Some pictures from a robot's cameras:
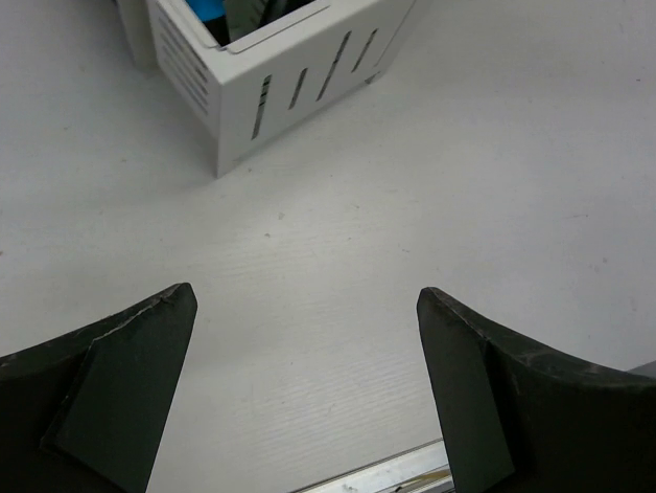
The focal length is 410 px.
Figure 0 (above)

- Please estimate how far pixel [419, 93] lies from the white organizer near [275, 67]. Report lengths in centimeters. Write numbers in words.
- twenty-one centimetres
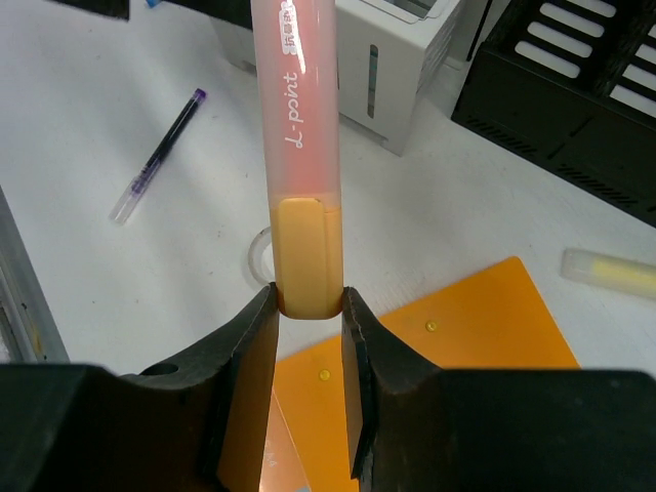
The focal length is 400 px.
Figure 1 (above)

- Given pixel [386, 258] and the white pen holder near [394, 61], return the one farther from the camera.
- pixel [386, 258]
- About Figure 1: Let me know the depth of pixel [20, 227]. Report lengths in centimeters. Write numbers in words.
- thirty-five centimetres
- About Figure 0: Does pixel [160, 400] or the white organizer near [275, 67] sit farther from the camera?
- the white organizer near [275, 67]
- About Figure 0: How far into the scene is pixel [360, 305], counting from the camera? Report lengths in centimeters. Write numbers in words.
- thirty-four centimetres
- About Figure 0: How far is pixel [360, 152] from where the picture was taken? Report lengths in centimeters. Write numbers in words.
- thirty-six centimetres
